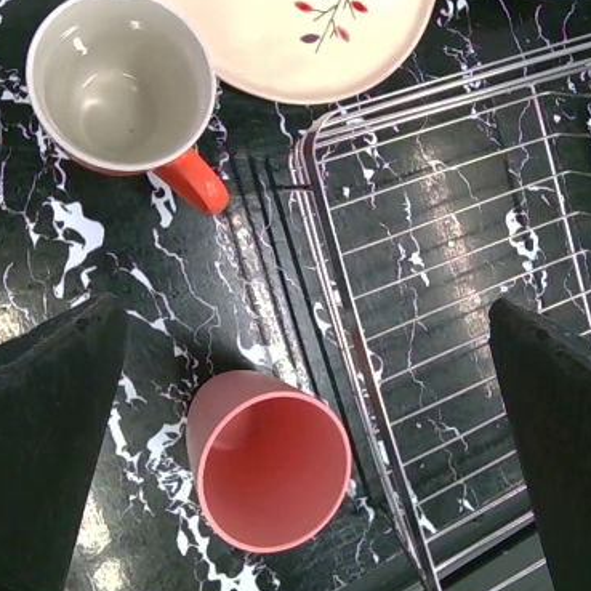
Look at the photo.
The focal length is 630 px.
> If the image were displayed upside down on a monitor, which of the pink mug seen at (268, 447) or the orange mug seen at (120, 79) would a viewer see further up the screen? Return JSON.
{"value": "the pink mug"}
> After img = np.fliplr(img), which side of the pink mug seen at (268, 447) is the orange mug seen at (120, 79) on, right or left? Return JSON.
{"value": "right"}
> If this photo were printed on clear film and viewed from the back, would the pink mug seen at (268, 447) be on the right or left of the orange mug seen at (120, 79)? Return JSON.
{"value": "left"}
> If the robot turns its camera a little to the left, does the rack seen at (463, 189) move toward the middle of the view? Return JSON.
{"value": "no"}
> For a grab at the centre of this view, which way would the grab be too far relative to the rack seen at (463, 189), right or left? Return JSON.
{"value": "left"}
